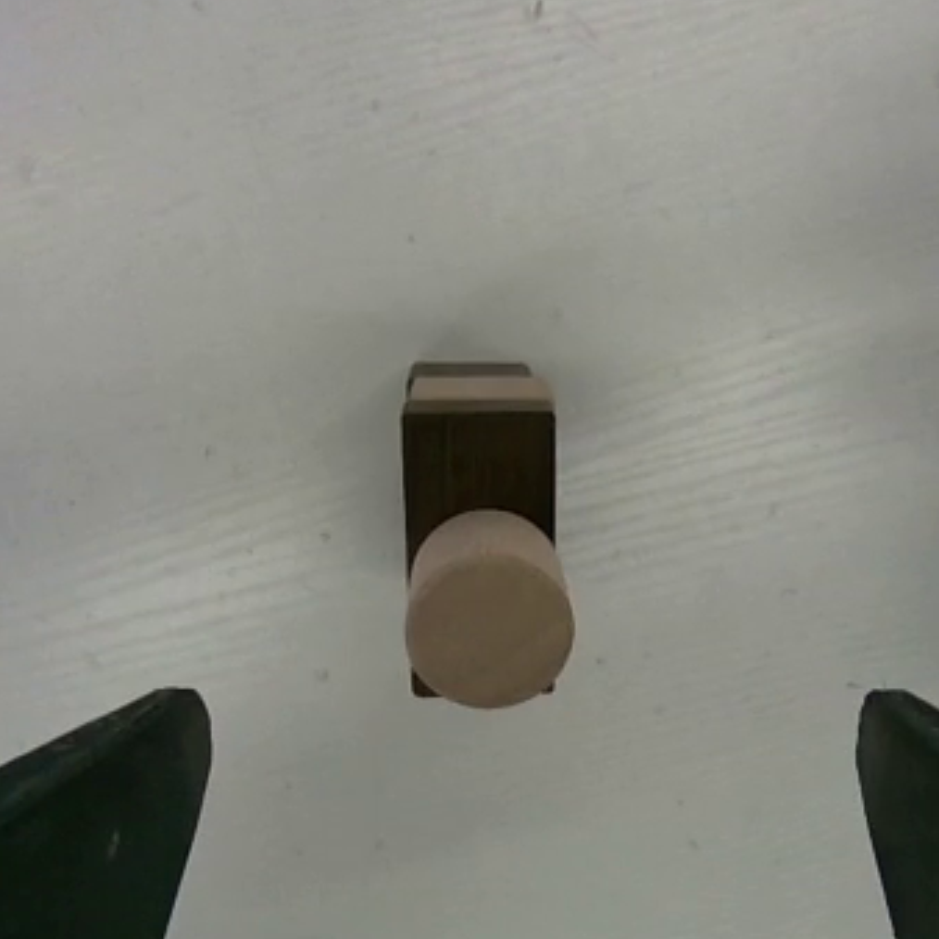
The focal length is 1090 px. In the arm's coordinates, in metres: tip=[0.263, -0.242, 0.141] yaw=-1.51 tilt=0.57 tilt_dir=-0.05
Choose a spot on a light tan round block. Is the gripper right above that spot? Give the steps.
Light tan round block: at (490, 612)
Where the gripper would land: (514, 668)
Gap right in the image ≈ -0.003 m
Gap up in the image ≈ 0.010 m
Image right, in the arm's axes = (cos(yaw), sin(yaw)) = (cos(-1.51), sin(-1.51)) = (0.061, -0.998)
Image up, in the arm's axes = (-sin(yaw), cos(yaw)) = (0.998, 0.061)
Move = gap right × image right + gap up × image up = -0.003 × (0.061, -0.998) + 0.010 × (0.998, 0.061) = (0.010, 0.004) m
Target = tip + move = (0.263, -0.242) + (0.010, 0.004) = (0.273, -0.238) m
Distance to move = √(0.010² + 0.004²) = 0.011 m
Lined up (within 0.02 m)? 0.011 < 0.02, so yes
